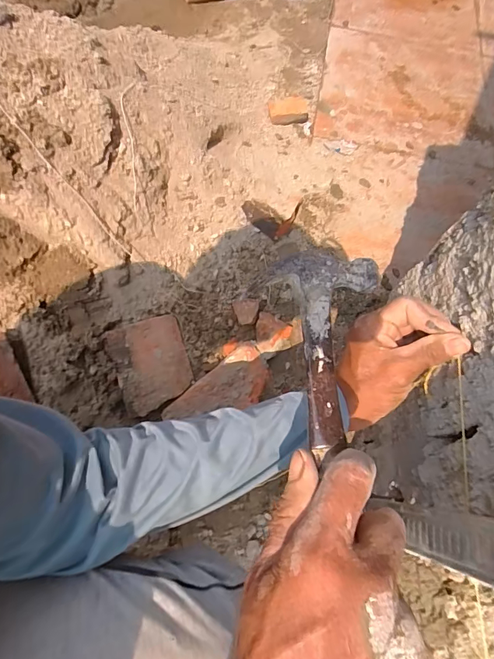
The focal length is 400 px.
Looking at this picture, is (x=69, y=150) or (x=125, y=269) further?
(x=125, y=269)

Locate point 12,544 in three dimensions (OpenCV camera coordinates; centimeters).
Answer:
(-15.4, 13.9, 29.9)

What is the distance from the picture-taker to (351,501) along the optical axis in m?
0.196

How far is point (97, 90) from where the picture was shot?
20.68 inches

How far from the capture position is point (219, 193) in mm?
650

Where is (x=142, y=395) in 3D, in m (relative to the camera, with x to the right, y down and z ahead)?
(-0.141, 0.086, 0.577)

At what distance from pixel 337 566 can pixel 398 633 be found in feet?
0.119

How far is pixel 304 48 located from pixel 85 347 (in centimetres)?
93.9

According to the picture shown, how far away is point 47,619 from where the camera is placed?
1.026 ft

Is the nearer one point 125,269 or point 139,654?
point 139,654

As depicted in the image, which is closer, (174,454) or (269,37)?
(174,454)

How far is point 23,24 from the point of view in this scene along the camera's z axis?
1.623ft

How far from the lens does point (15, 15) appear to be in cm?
49.2

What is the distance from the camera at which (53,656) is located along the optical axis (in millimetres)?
296

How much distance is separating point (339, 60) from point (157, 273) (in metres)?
0.745

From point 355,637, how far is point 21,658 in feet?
0.795

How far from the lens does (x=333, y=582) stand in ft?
0.578

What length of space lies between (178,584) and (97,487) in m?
0.095

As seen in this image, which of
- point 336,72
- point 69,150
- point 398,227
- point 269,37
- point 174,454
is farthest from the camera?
point 269,37

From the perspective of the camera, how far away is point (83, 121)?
517 mm

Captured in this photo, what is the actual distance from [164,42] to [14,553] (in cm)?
85.2

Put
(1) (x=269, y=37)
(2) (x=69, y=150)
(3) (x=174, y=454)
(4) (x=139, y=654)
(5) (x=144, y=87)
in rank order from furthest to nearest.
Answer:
(1) (x=269, y=37) > (5) (x=144, y=87) > (2) (x=69, y=150) > (3) (x=174, y=454) > (4) (x=139, y=654)

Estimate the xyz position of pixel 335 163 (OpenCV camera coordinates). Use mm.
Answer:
(182, -344, 771)
